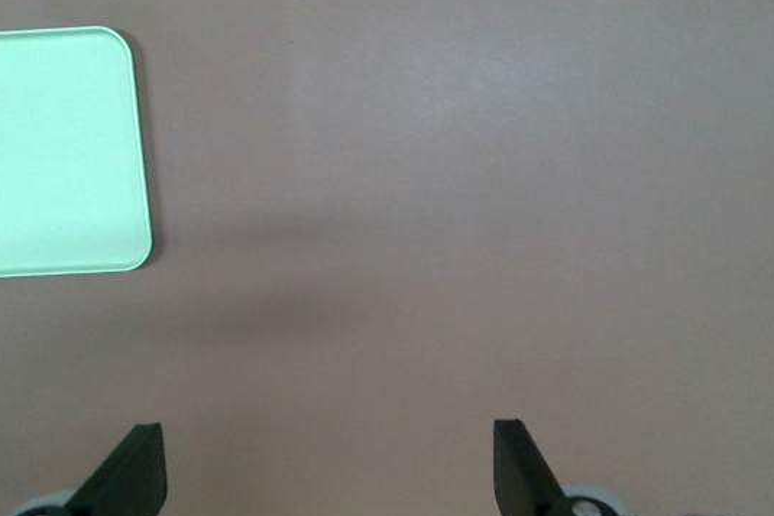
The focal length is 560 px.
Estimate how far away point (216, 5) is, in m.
0.591
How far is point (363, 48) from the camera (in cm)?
59.6
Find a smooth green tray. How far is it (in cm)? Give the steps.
Location: (23, 165)
Edges: (14, 32), (26, 273)
Size in pixels = √((26 - 14)² + (273 - 32)²) = 241 px
Actual size ≈ 26.5 cm
Depth = focal length · actual size / size in pixels = 560 · 26.5 / 241 = 61.6 cm
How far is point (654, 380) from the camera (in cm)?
64.8
